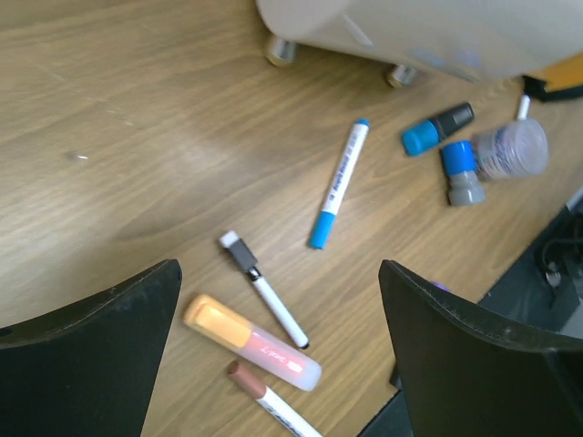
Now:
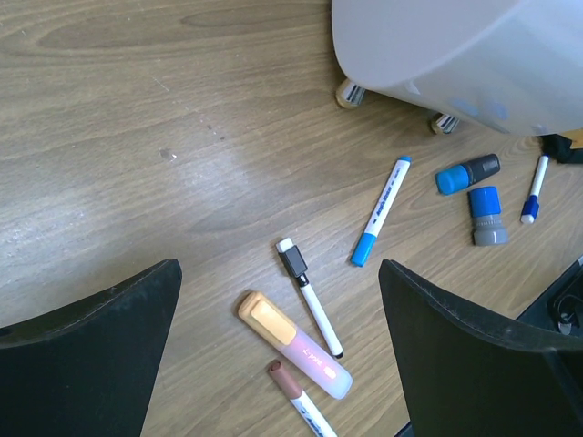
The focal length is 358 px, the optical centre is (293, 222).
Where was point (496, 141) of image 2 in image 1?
[467, 87]
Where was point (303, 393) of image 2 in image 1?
[269, 391]
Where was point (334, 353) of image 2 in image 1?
[299, 345]
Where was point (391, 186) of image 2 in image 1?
[348, 155]
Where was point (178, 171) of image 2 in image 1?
[91, 174]
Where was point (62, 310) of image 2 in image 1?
on the gripper
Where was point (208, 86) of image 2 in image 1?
[113, 69]
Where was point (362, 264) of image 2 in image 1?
[322, 246]
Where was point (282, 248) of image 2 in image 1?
[226, 244]
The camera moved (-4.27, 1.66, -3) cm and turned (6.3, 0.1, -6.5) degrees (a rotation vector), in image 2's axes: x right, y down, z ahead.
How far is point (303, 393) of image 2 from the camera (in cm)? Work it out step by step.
In image 1: (269, 391)
Lens distortion: small
Without the rotation = (269, 391) rotated by (-6.3, -0.1, 6.5) degrees = (244, 438)
Disparity in x = 244 - 303 = -59 px
Pixels from centre = 244 - 293 = -49 px
Depth = (focal length * move right - pixels from centre * move ahead) / disparity = (358 * (-4.27) - (-49) * (-3)) / (-59) = (-1528.66 - 147) / (-59) = -1675.66 / (-59) = 28.4 cm
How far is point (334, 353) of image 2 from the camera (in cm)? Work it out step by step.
In image 1: (299, 345)
Lens distortion: small
Without the rotation = (299, 345) rotated by (-6.3, -0.1, 6.5) degrees = (282, 391)
Disparity in x = 282 - 334 = -52 px
Pixels from centre = 282 - 293 = -11 px
Depth = (focal length * move right - pixels from centre * move ahead) / disparity = (358 * (-4.27) - (-11) * (-3)) / (-52) = (-1528.66 - 33) / (-52) = -1561.66 / (-52) = 30.0 cm
